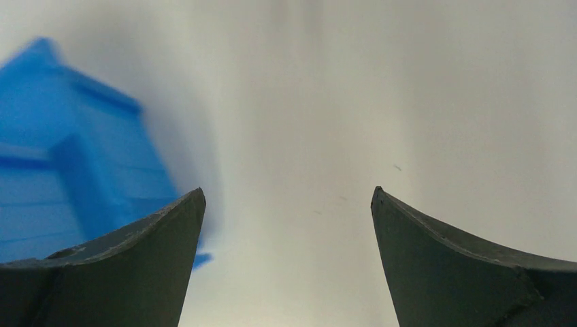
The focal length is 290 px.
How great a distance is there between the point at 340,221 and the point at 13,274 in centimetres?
27.4

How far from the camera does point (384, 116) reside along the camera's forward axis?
303 millimetres

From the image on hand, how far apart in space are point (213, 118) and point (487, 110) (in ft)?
0.938

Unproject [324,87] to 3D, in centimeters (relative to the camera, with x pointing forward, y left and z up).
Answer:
(31.6, -3.6, 8.2)

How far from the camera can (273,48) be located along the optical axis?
33.0cm

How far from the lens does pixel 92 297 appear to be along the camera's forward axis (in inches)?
2.57

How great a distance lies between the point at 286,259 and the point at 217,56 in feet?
0.792

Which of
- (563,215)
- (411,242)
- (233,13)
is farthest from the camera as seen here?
(233,13)

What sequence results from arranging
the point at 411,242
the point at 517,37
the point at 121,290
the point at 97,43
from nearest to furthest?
1. the point at 121,290
2. the point at 411,242
3. the point at 517,37
4. the point at 97,43

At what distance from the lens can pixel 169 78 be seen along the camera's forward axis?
0.348m

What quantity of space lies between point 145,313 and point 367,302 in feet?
0.823

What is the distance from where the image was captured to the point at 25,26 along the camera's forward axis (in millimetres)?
394

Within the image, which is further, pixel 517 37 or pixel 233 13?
pixel 233 13

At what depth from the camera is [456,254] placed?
0.075 meters

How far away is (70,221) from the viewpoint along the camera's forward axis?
1.082 feet

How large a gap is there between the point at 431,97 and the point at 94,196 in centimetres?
39.2

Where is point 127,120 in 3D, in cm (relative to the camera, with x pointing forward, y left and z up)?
(30.5, 17.1, 4.5)

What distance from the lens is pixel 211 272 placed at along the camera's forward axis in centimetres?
31.7

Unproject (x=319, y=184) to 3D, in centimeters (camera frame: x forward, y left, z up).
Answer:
(30.7, -3.0, -2.2)

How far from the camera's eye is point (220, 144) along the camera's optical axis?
329 millimetres

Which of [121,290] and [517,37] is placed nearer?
[121,290]

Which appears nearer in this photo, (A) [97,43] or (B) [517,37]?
(B) [517,37]

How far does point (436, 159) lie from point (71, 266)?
0.986 ft
